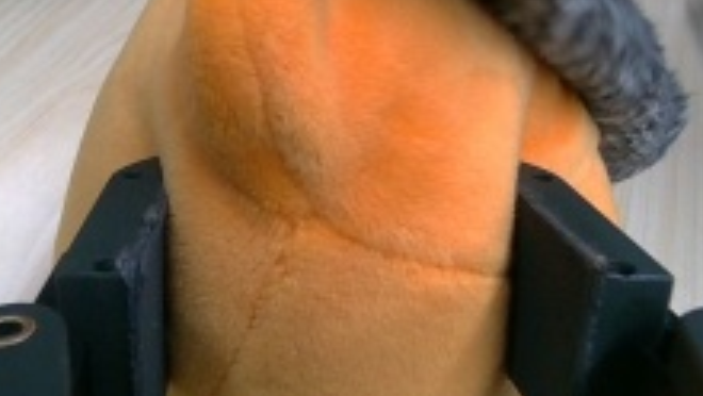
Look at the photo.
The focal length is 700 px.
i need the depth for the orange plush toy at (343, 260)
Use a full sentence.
Measured from the camera, the orange plush toy at (343, 260) is 7.8cm away.
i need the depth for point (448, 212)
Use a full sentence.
Measured from the camera, point (448, 212) is 8.0cm away.
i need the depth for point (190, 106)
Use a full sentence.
Measured from the camera, point (190, 106) is 8.5cm away.
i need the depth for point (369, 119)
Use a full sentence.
Measured from the camera, point (369, 119) is 8.1cm away.
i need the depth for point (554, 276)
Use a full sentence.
Measured from the camera, point (554, 276) is 7.9cm away.
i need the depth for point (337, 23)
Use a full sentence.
Measured from the camera, point (337, 23) is 8.3cm away.
